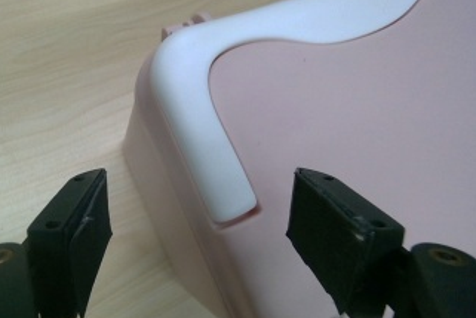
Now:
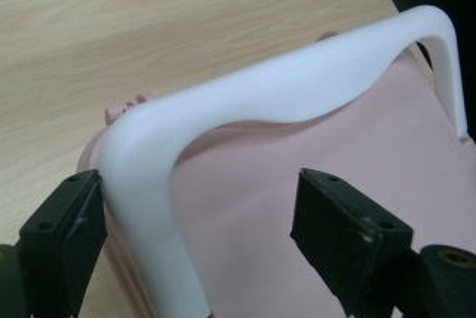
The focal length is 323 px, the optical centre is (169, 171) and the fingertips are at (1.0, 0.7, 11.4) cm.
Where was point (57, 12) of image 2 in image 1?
out of view
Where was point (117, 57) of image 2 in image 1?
[160, 6]
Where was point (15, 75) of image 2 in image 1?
[62, 24]
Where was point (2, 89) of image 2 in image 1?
[50, 38]
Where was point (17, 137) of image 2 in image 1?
[66, 84]
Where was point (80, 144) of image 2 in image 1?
[125, 91]
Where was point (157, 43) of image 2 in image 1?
out of view
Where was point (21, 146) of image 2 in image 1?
[70, 92]
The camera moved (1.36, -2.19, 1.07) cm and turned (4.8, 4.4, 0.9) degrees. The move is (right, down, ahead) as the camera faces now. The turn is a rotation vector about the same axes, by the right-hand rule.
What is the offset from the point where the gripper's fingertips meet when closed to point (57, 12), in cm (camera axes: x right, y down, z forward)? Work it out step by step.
Match in image 1: out of view, so can't triangulate
Depth ≈ 29.1 cm
Right of the camera = (x − centre x) × depth ÷ focal length = (57 − 169) × 29.1 ÷ 323 = -10.1 cm
Down from the camera = (y − centre y) × depth ÷ focal length = (12 − 171) × 29.1 ÷ 323 = -14.3 cm
Offset = (right, down, depth) − fingertips = (-10.1, -14.3, 29.1) − (1.0, 0.7, 11.4) = (-11.1, -15.0, 17.7) cm
Between the fingers? no
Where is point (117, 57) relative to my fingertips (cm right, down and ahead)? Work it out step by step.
Match in image 1: (160, 6)
Lens distortion: small
Without the rotation = (160, 6) rotated by (-4.8, -4.4, -0.9) degrees = (134, 38)
Parallax in y = 38 − 57 = -19 px
Pixels from centre = 38 − 171 = -133 px
Depth = (focal length × move down − pixels from centre × move ahead) ÷ parallax = (323 × (-2.19) − (-133) × 1.07) ÷ (-19) = (-707.37 − (-142.31)) ÷ (-19) = -565.06 ÷ (-19) = 29.7 cm
Right of the camera = (x − centre x) × depth ÷ focal length = (117 − 169) × 29.7 ÷ 323 = -4.8 cm
Down from the camera = (y − centre y) × depth ÷ focal length = (57 − 171) × 29.7 ÷ 323 = -10.5 cm
Offset = (right, down, depth) − fingertips = (-4.8, -10.5, 29.7) − (1.0, 0.7, 11.4) = (-5.8, -11.2, 18.3) cm
Between the fingers? no
